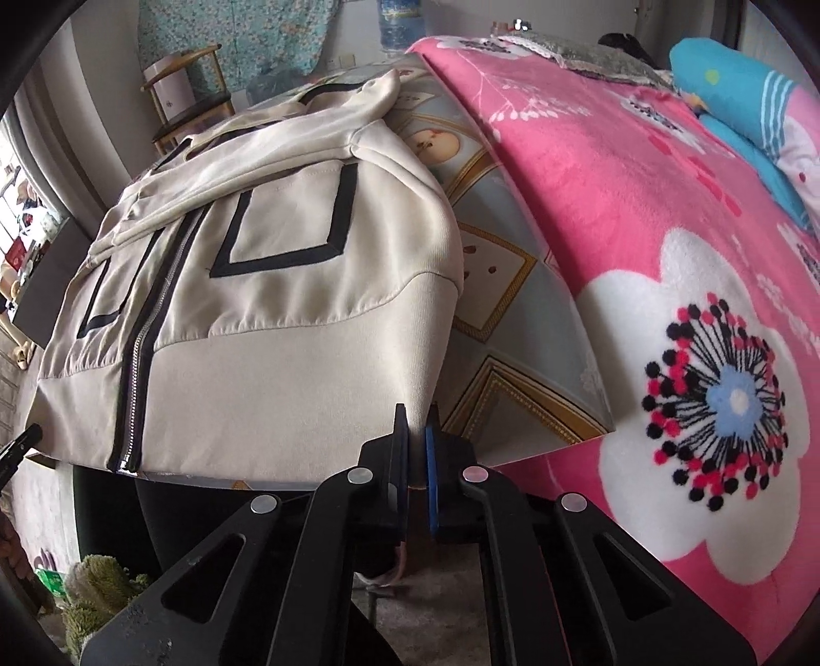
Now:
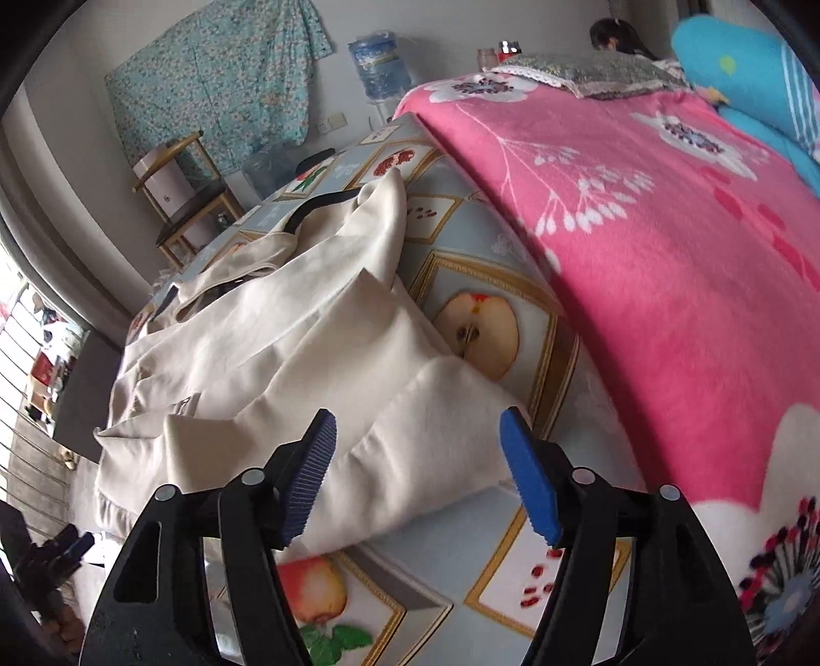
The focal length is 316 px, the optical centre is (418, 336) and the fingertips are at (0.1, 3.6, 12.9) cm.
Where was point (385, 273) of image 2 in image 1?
[374, 118]
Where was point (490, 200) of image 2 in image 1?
[461, 103]
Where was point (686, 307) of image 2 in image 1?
[588, 156]
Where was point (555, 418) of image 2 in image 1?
[475, 181]
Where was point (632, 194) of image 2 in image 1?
[569, 112]
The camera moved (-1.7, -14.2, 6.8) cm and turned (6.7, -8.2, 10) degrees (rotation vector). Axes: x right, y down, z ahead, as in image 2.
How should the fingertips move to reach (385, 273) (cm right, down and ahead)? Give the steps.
In image 1: (374, 118)
Lens distortion: too large to triangulate
Depth by eye ≈ 23.6 cm
Right of the camera = (x − centre x) × depth / focal length = (385 − 418) × 23.6 / 316 = -2.5 cm
Down from the camera = (y − centre y) × depth / focal length = (273 − 336) × 23.6 / 316 = -4.7 cm
Offset = (right, down, depth) − fingertips = (-2.5, -4.7, 23.6) − (0.1, 3.6, 12.9) = (-2.6, -8.3, 10.7) cm
Between the fingers? no
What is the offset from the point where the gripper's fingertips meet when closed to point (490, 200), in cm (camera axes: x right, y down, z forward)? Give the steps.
In image 1: (461, 103)
Lens distortion: too large to triangulate
Depth by eye ≈ 30.9 cm
Right of the camera ≈ 7.7 cm
Down from the camera ≈ -14.5 cm
Offset = (right, down, depth) − fingertips = (7.7, -14.5, 30.9) − (0.1, 3.6, 12.9) = (7.6, -18.1, 18.0) cm
Between the fingers? no
